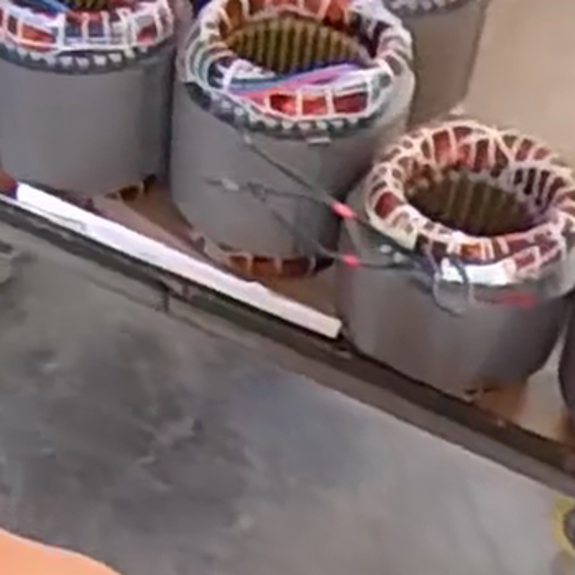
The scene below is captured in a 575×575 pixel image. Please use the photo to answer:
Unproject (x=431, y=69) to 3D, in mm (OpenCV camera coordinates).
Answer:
(104, -159, 941)

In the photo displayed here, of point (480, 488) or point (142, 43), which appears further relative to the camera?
point (480, 488)

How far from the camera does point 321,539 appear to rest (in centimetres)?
167.9

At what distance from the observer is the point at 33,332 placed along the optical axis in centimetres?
173.8

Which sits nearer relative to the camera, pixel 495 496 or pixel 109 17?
pixel 109 17

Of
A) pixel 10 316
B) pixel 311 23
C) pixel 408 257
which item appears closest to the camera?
pixel 408 257

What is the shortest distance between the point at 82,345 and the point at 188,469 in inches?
8.61

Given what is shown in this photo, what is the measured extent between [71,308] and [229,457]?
29.5 cm

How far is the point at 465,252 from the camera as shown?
2.393ft

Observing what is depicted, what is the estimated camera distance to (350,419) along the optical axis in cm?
166.6

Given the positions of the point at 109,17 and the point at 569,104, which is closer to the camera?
the point at 109,17

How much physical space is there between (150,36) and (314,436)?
0.94m

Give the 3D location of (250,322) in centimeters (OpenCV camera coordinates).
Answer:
(-2.5, 2.3, 83.1)

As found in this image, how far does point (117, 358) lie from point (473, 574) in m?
0.53

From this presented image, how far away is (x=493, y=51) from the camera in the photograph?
44.25 inches

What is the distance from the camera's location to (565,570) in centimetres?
157.9

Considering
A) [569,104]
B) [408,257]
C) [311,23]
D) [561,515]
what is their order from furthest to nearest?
[561,515], [569,104], [311,23], [408,257]

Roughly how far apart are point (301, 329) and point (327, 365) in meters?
0.03

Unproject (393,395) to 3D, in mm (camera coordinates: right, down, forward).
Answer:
(67, 69, 818)

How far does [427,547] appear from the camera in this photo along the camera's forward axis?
1643mm

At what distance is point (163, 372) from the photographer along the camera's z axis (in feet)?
5.72

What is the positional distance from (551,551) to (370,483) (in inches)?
9.31

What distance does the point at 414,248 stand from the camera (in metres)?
0.74
